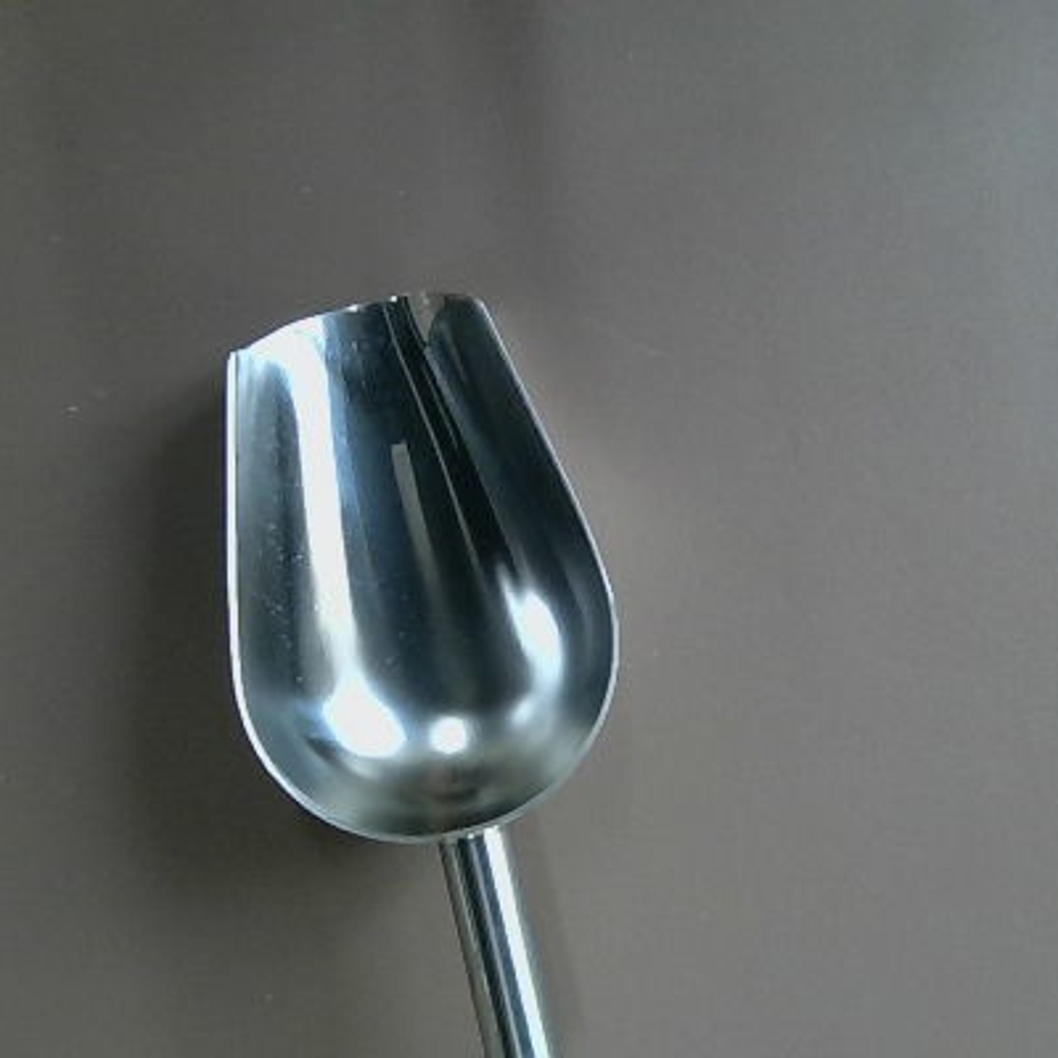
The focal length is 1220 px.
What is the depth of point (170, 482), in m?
0.34
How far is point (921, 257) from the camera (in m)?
0.33
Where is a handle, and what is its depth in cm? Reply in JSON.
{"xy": [474, 860], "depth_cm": 30.2}
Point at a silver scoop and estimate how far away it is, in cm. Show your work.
Pixel: (421, 601)
Endpoints: (260, 755), (583, 755)
Size in the image = 583 - 260 = 323 px
Real size ≈ 8.0 cm
Depth = focal length · real size / size in the image = 1220 · 8.0 / 323 = 30.2 cm
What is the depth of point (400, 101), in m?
0.33
